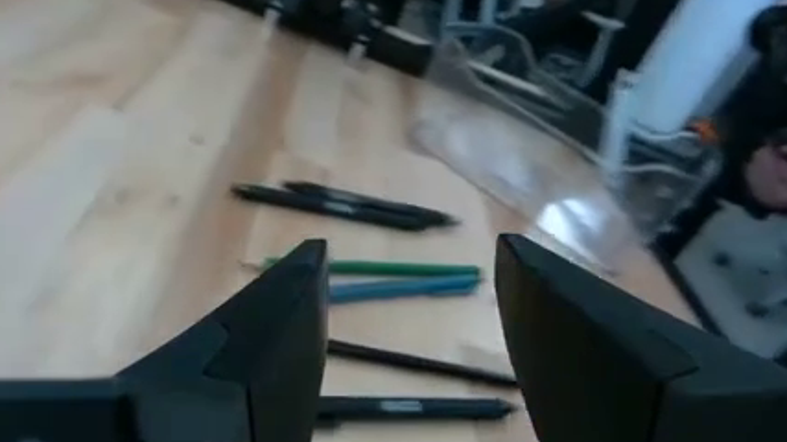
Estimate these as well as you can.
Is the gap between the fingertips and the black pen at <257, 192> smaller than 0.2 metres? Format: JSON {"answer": false}
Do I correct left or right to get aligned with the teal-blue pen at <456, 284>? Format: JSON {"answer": "right"}
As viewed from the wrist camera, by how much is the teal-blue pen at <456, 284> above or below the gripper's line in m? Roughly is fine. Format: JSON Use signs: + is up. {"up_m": -0.16}
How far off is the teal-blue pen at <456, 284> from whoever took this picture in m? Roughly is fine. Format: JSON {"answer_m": 0.39}
